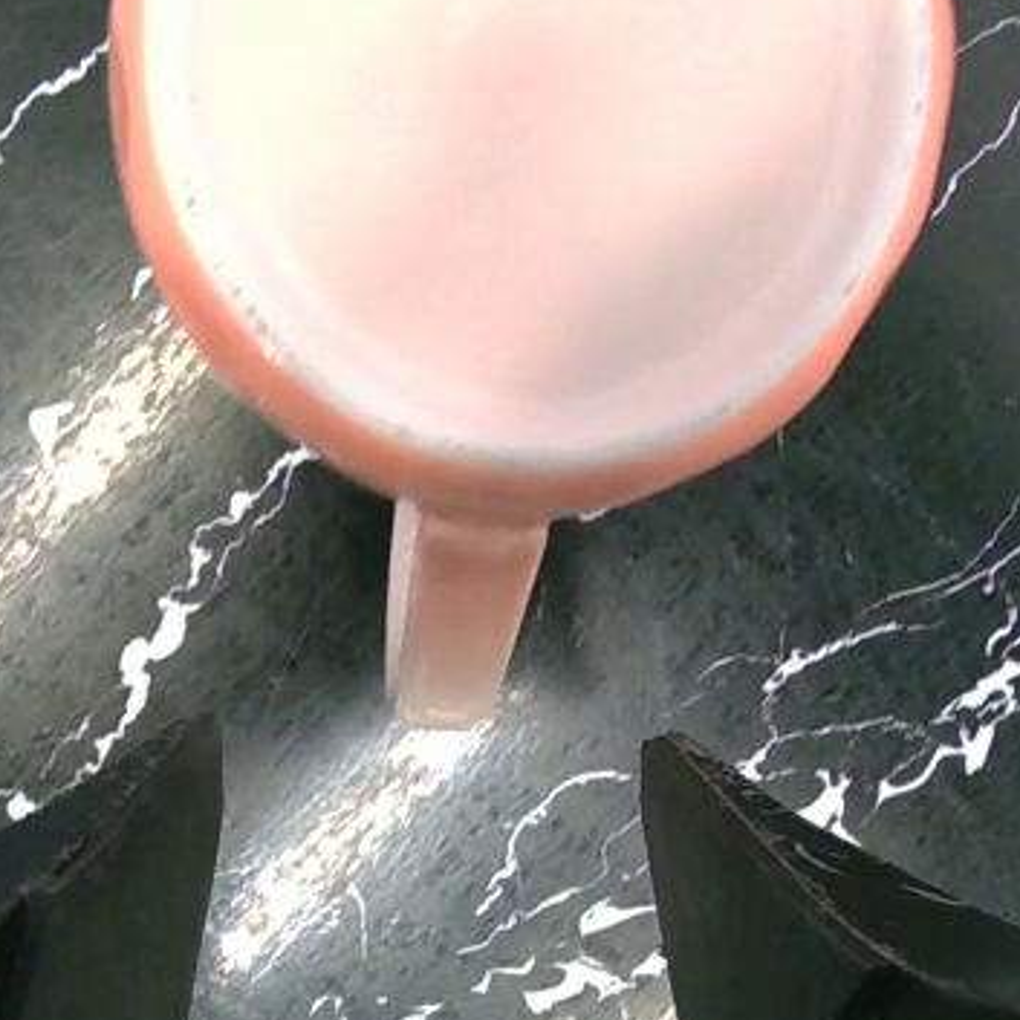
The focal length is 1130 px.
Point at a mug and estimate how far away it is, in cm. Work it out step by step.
Location: (524, 203)
Edges: (177, 317), (865, 317)
Size in the image = 865 - 177 = 688 px
Actual size ~ 6.6 cm
Distance = focal length * actual size / size in the image = 1130 * 6.6 / 688 = 10.8 cm
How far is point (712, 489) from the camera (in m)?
0.201
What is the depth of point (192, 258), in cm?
10.3
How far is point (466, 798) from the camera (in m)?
0.213
